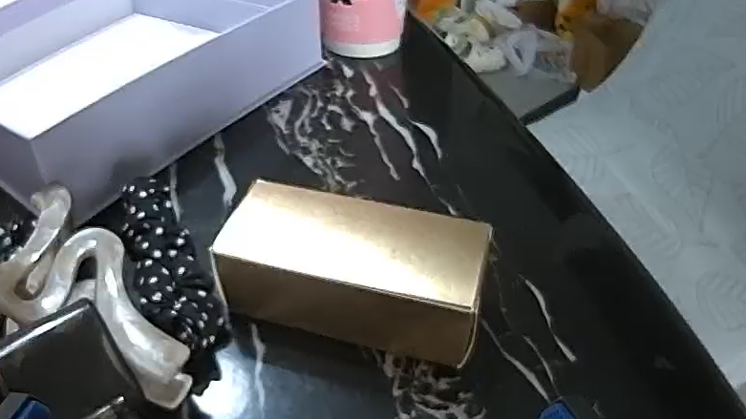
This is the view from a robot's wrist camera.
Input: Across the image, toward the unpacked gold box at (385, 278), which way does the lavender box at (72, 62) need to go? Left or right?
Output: right
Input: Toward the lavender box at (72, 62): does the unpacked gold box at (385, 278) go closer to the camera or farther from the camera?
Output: farther
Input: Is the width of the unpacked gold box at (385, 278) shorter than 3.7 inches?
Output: yes
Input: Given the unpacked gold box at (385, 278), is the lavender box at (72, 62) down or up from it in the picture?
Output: up
